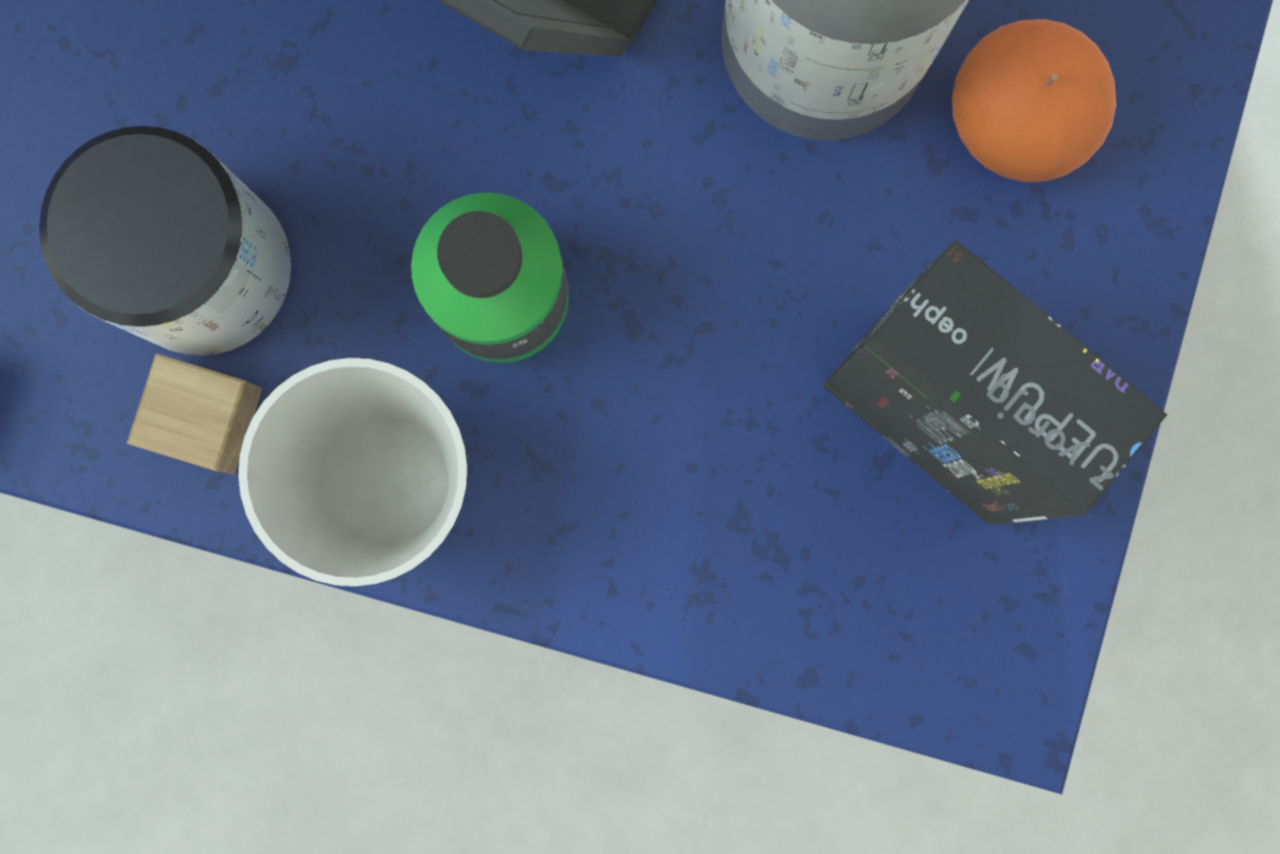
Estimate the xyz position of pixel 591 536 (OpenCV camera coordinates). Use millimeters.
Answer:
(-20, 45, 819)

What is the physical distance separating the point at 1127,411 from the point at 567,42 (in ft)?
0.751

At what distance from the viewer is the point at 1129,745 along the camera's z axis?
1.572m

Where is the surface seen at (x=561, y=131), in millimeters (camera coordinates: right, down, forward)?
(-33, -124, 831)

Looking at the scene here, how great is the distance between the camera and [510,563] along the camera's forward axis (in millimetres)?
819

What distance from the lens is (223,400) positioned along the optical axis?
2.577ft

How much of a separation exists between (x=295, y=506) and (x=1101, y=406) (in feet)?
1.039

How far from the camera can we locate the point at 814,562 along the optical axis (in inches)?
32.23

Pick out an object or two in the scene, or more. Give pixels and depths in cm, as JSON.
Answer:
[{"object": "cube", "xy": [194, 414], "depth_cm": 78.5}, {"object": "cup", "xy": [352, 472], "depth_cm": 81.7}]

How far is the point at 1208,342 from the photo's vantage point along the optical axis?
159.4 cm

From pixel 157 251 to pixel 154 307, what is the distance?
2.0cm

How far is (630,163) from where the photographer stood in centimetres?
83.0

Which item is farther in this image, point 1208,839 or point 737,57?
point 1208,839

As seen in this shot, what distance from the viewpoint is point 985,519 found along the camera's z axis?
81.2cm

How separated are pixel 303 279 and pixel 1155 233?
1.171 ft

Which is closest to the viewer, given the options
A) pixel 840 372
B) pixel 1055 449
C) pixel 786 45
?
pixel 1055 449

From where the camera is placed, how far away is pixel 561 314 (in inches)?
31.54

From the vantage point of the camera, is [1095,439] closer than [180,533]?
Yes
